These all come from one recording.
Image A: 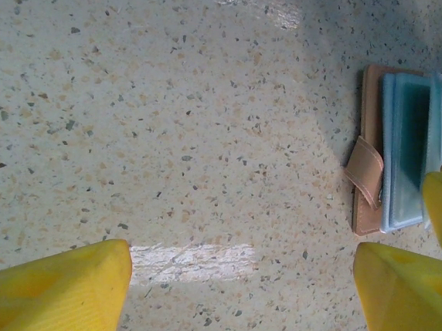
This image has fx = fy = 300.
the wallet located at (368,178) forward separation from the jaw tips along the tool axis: 79 mm
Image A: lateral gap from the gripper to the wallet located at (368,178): 73 mm right
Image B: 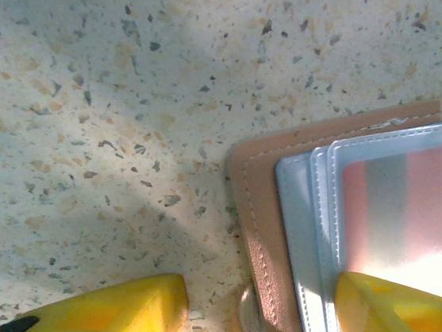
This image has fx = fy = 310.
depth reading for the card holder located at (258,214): 83 mm
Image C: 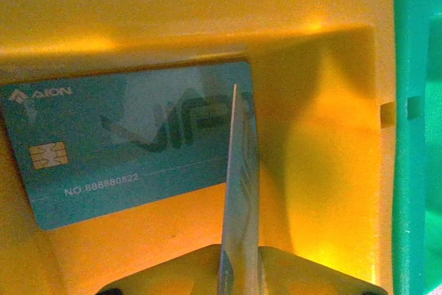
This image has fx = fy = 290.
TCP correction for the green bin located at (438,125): 123 mm right and 7 mm up
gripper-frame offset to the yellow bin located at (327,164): 30 mm right, 24 mm up and 22 mm forward
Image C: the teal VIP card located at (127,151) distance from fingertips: 62 mm
